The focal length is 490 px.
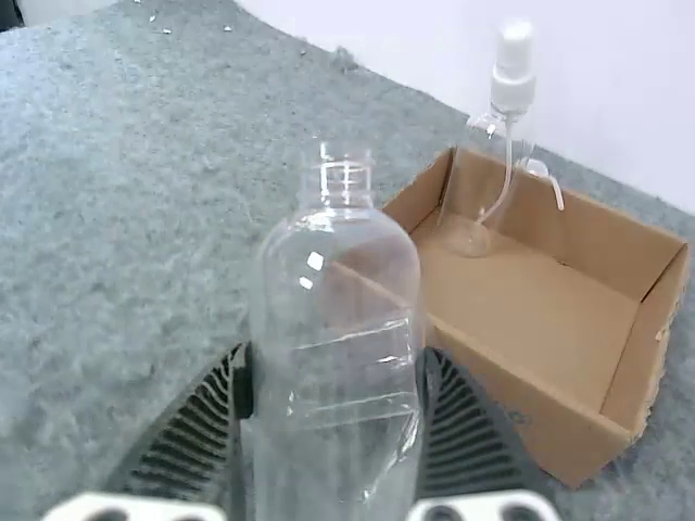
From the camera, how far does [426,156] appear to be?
45.3 cm

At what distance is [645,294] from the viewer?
0.339 meters

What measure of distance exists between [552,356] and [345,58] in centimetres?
43.8

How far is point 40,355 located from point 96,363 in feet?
0.095

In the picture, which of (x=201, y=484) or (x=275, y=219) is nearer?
(x=201, y=484)

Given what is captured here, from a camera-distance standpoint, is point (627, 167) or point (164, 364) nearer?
point (164, 364)

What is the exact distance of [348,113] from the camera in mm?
489

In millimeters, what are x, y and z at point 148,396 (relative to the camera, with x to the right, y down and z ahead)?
(-109, 71, 257)

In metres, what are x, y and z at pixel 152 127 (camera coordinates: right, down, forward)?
(-0.180, -0.118, 0.432)

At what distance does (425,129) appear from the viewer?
0.487 m

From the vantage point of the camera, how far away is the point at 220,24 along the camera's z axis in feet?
1.973

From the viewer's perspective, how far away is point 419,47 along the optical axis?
53.3 cm

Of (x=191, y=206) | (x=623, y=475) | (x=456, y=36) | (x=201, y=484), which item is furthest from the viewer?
(x=456, y=36)

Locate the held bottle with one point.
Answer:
[338, 282]

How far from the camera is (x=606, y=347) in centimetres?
31.7

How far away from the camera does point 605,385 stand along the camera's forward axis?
0.299 m

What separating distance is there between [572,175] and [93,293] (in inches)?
16.43

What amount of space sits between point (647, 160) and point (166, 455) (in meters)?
0.485
